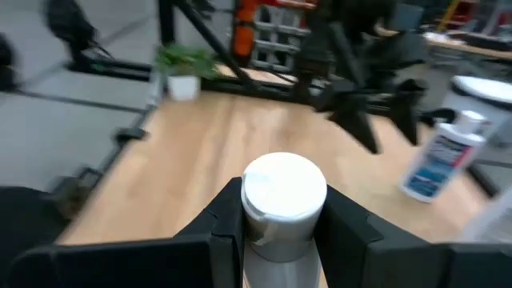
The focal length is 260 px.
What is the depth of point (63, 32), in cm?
62.4
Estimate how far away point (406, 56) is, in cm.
30.8
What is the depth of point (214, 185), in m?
0.453
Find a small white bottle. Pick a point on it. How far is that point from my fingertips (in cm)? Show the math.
Where the fingertips would meet: pixel (281, 191), depth: about 10.9 cm
Small white bottle: pixel (449, 153), depth: about 42.3 cm
Ahead = object depth - fingertip depth = 42.3 - 10.9 = 31.4 cm
Right of the fingertips: about 30.7 cm
Down from the fingertips: about -0.9 cm
Total distance = sqrt(ahead^2 + right^2 + down^2) = sqrt(31.4^2 + 30.7^2 + (-0.9)^2) = 43.9 cm
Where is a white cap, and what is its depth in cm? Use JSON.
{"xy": [470, 120], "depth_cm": 39.3}
